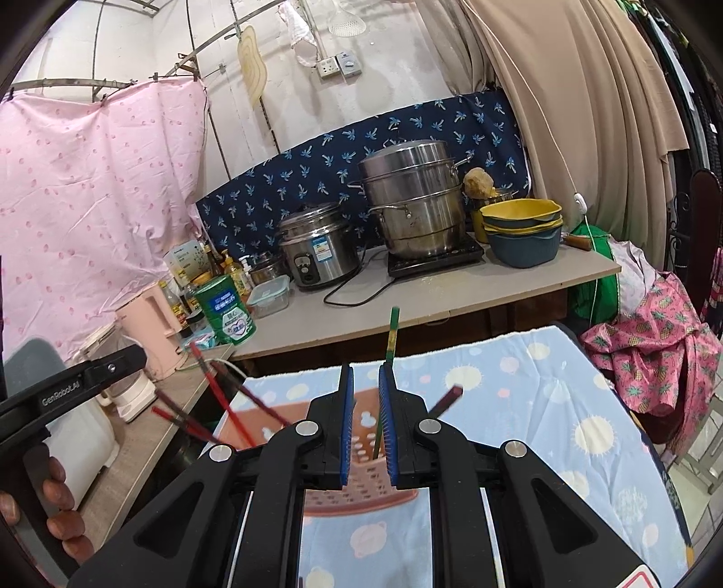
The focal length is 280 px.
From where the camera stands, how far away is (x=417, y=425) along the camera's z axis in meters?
0.078

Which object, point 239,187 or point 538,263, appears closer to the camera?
point 538,263

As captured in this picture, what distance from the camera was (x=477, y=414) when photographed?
353 mm

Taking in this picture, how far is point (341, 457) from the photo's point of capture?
0.231 feet

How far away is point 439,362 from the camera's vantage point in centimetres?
48.1

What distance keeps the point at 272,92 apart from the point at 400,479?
1.414 metres

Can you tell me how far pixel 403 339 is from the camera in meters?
0.721

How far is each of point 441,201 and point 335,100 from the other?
2.425ft

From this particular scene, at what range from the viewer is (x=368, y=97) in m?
0.959

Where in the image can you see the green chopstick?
(392, 334)

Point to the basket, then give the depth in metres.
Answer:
[362,489], 0.249 metres

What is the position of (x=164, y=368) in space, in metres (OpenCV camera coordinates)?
(-0.561, 0.181, 0.631)

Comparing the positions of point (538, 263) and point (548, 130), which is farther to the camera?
point (548, 130)

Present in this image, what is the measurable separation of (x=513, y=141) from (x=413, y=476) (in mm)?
1125

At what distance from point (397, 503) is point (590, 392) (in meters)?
0.310

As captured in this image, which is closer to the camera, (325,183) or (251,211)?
(325,183)

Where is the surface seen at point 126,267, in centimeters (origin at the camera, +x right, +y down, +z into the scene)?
(-82.5, -12.6, 70.9)

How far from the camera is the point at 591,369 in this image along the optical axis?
0.328m

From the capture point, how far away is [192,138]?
38.04 inches
